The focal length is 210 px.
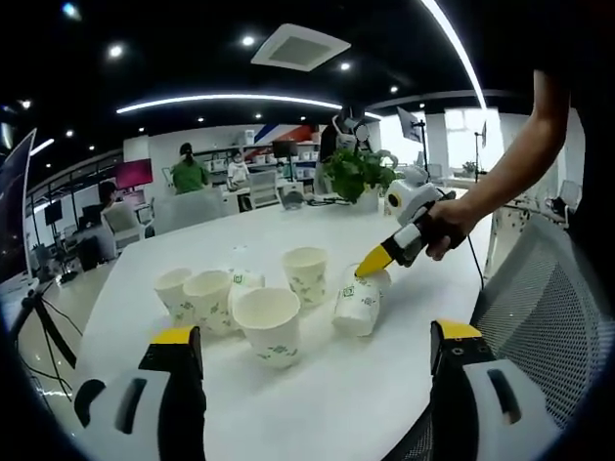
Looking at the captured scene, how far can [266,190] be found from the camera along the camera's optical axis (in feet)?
10.290

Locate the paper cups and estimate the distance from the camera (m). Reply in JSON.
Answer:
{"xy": [271, 299], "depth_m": 0.236}

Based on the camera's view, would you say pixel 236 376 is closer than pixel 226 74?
Yes

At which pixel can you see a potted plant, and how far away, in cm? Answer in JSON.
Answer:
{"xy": [356, 173], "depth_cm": 80.0}

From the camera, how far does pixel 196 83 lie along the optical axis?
99.19 inches

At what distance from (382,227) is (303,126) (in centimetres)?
670.4

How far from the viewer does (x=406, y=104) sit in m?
4.564

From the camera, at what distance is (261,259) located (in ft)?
1.765

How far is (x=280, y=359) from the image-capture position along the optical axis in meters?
0.198

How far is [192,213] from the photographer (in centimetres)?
106.0

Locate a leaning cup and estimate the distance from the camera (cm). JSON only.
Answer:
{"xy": [356, 304], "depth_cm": 23.7}

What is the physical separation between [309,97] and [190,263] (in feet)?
16.638

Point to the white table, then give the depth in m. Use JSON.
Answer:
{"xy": [407, 388], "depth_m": 0.153}

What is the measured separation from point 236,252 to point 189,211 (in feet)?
2.198

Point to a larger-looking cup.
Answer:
(271,325)

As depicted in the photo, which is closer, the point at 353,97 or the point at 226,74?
the point at 226,74

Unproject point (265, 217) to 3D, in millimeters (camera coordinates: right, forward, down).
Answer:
(-213, 1035, -67)

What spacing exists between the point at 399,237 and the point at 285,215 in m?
0.814

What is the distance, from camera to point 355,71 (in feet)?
10.354

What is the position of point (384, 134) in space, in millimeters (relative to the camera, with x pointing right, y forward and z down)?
(2374, 5607, -2992)

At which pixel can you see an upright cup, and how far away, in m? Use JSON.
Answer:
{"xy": [305, 274], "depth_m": 0.294}

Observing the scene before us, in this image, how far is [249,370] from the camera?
205mm

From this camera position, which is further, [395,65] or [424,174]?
[395,65]
